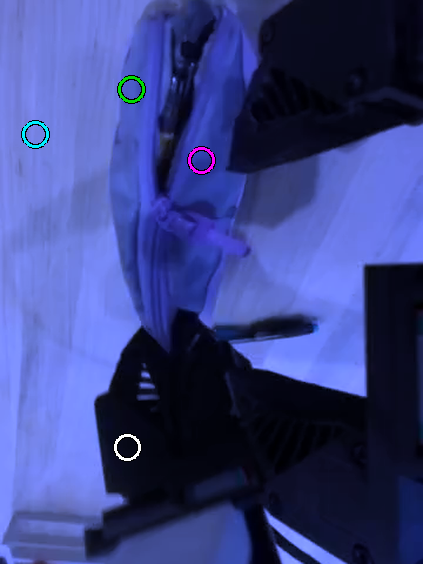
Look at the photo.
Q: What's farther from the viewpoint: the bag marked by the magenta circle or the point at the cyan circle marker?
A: The point at the cyan circle marker is further.
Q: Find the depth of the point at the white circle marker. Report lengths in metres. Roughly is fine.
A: Roughly 0.23m from the viewpoint.
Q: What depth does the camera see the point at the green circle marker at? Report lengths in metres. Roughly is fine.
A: The point at the green circle marker sits about 0.23m away.
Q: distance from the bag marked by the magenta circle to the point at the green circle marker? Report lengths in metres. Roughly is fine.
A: 0.05m
